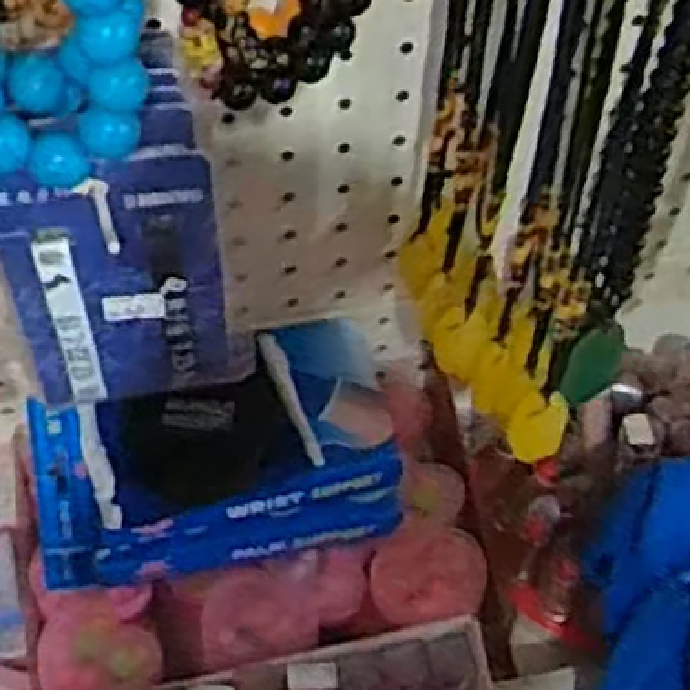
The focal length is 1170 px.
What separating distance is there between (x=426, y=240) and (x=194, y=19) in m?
0.198

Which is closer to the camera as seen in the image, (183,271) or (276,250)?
(183,271)

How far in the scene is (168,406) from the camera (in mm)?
531

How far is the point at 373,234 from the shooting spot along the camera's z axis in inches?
21.90

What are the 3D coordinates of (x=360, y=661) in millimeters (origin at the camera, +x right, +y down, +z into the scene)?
(7, 143, 522)

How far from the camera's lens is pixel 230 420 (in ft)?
1.755

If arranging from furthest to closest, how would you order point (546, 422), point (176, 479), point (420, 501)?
point (420, 501) → point (176, 479) → point (546, 422)

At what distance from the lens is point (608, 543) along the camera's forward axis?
550mm

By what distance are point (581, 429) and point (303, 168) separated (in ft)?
0.715

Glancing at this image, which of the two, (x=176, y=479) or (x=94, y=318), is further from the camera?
(x=176, y=479)

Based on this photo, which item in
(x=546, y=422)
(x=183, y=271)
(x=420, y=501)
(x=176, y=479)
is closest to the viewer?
(x=183, y=271)

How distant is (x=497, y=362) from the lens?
0.477 metres

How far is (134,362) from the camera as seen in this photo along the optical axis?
44.0 cm

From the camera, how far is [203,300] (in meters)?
0.424

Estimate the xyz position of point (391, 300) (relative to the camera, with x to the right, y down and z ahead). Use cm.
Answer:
(2.4, -2.3, 60.4)

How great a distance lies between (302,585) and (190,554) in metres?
0.060

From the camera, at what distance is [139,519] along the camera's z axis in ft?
1.743

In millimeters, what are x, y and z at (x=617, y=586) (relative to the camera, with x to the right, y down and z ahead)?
(126, 112, 533)

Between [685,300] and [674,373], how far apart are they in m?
0.041

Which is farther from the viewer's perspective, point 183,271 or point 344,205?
point 344,205

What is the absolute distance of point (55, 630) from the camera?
0.554 meters

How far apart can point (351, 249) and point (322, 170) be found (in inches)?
2.28

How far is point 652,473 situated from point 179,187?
11.07 inches
